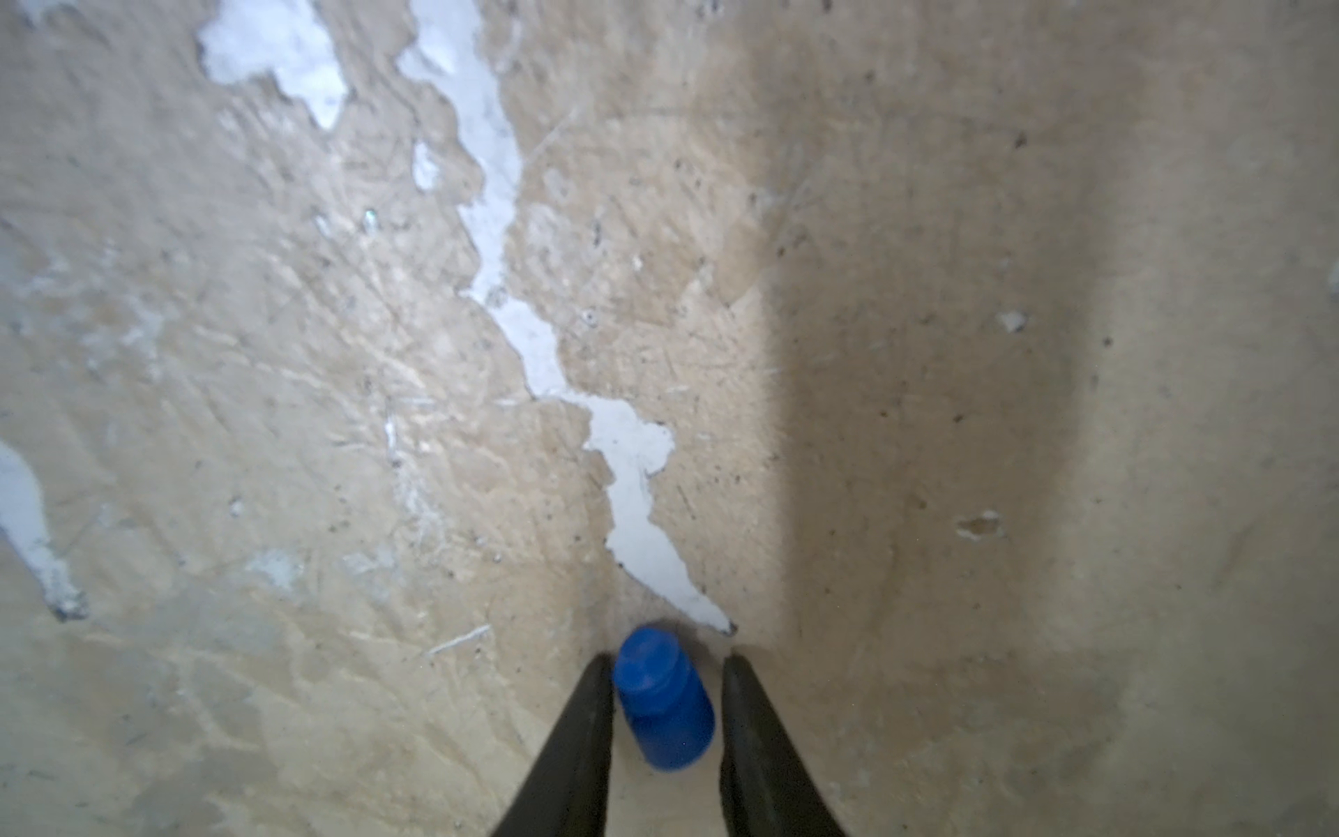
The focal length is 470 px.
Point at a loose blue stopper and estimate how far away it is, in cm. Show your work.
Pixel: (664, 704)
Opposite edges: (624, 715), (700, 678)
Apparent size = sqrt((700 - 624)^2 + (715 - 678)^2) = 85 px
Real size ≈ 1.5 cm
Depth = focal length * real size / apparent size = 470 * 1.5 / 85 = 8.3 cm
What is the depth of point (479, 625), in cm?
8.9
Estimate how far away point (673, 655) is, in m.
0.085
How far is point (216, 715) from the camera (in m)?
0.090
